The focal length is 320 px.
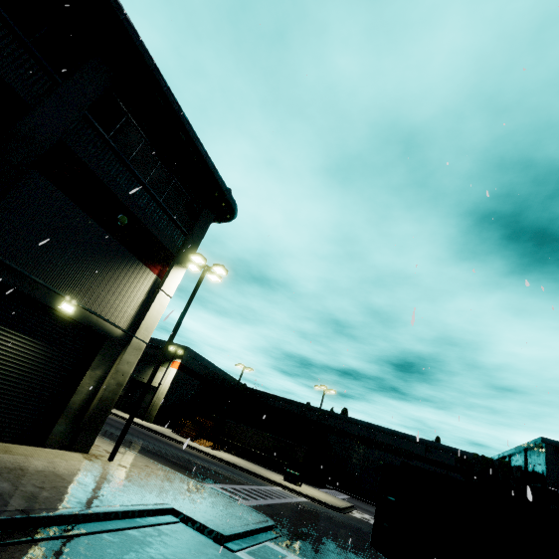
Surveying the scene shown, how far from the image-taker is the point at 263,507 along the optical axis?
16668 mm

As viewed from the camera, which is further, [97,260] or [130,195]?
[130,195]

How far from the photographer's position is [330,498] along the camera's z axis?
30.8 meters

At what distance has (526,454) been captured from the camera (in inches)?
2075

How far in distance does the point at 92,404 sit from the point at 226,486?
10112 millimetres

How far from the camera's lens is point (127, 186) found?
13.7 metres

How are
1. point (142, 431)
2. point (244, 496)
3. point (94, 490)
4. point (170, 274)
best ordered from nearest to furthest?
point (94, 490) → point (170, 274) → point (244, 496) → point (142, 431)

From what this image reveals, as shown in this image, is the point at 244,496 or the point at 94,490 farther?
the point at 244,496

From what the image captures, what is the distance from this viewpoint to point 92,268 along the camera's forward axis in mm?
12606

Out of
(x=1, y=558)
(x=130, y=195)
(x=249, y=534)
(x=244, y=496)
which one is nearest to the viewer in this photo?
(x=1, y=558)

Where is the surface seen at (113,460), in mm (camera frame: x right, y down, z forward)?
(-7174, 7824, 13687)

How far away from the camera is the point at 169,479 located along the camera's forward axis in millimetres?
13813

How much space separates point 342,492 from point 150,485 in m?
45.7

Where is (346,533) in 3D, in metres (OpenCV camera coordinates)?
(3.81, 14.54, 18.01)

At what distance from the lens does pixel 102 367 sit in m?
13.5

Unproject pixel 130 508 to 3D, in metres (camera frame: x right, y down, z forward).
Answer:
(-4.07, 6.27, 8.63)

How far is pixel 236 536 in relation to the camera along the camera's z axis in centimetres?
991

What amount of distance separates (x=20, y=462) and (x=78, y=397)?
11.6 feet

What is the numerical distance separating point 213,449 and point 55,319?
29.7 m

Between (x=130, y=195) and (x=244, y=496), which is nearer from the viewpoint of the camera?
(x=130, y=195)

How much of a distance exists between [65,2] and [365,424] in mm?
58685

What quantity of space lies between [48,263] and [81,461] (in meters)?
7.30

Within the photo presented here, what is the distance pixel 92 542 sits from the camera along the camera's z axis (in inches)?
266
